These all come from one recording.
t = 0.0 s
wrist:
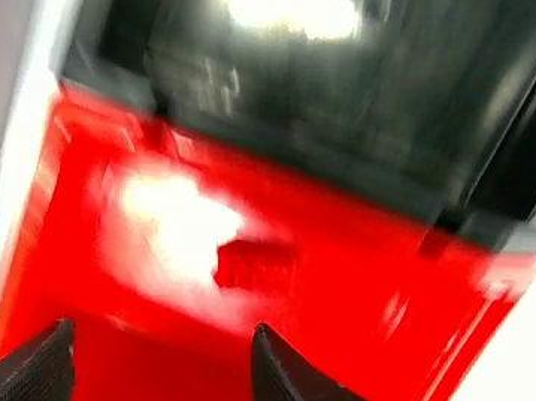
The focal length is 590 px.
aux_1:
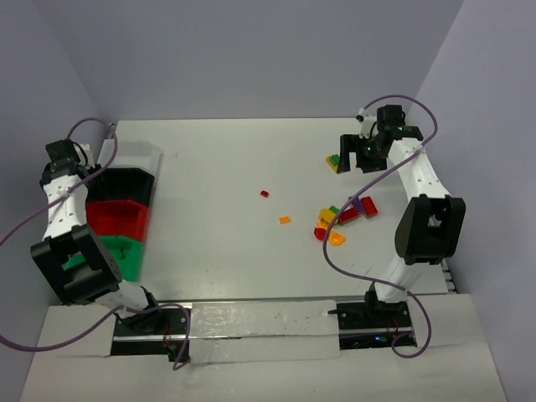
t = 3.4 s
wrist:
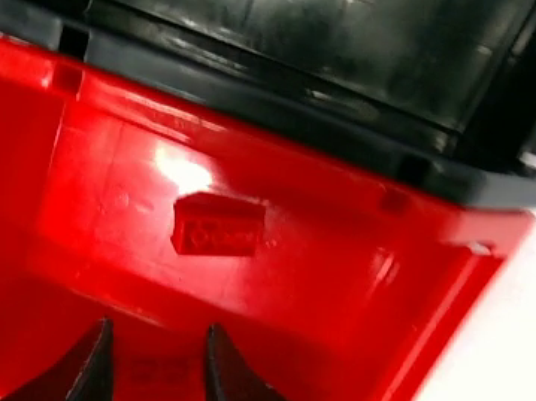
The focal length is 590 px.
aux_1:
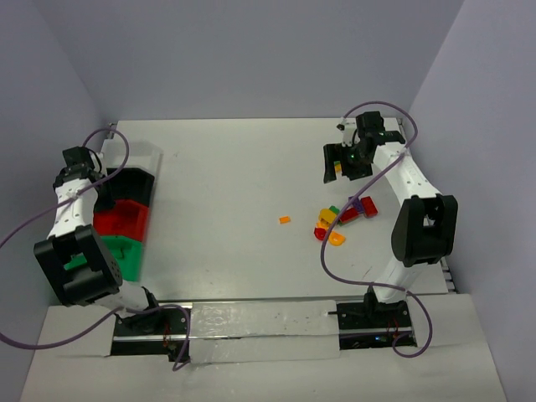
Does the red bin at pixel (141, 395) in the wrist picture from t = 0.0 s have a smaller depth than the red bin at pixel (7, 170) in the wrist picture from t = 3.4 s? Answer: No
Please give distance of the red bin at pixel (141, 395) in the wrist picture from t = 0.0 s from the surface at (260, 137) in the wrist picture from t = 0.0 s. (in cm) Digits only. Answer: 12.0
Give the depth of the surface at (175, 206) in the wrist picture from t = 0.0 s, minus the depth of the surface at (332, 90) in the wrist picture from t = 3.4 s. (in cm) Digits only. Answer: 3.8
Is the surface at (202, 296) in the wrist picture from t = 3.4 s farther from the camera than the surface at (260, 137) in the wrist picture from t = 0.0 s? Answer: Yes
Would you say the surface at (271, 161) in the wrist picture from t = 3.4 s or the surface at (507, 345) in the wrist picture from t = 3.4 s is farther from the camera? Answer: surface at (507, 345) in the wrist picture from t = 3.4 s
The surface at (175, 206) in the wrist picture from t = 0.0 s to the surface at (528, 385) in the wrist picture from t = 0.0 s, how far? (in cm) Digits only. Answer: 17.9
